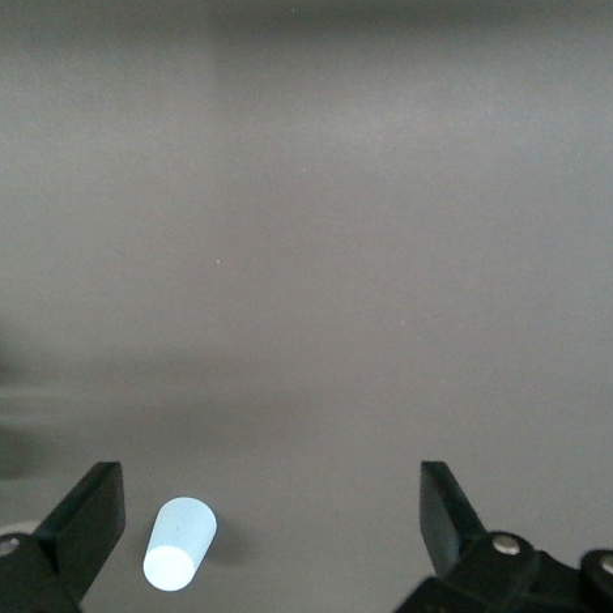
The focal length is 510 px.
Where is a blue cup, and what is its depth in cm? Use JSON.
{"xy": [178, 544], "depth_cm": 55.3}
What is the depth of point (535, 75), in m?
0.528
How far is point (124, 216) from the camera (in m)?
0.566
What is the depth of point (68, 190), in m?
0.562
